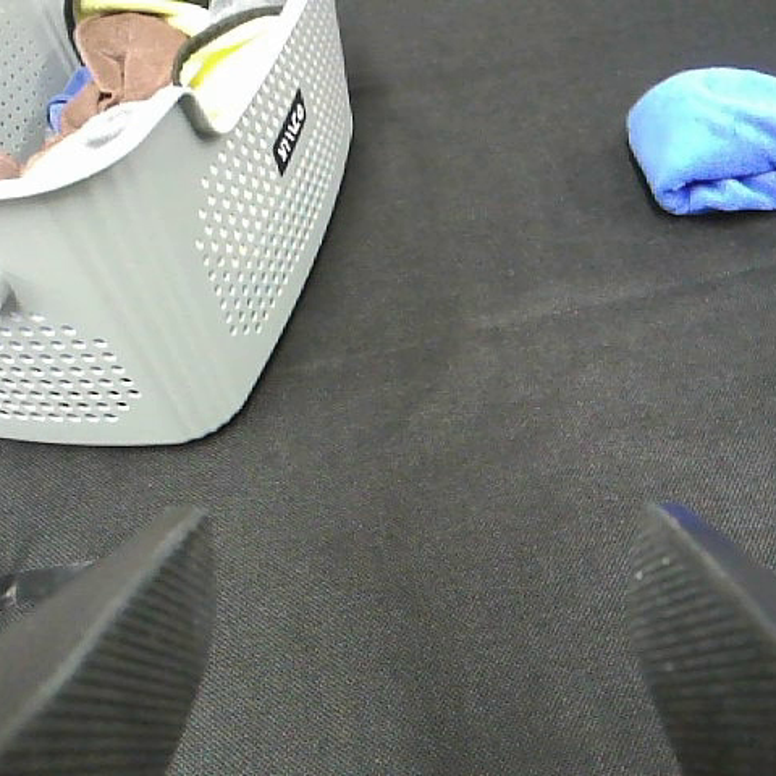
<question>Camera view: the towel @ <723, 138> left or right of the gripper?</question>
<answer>right</answer>
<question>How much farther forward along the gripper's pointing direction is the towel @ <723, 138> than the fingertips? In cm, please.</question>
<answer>40.2 cm</answer>
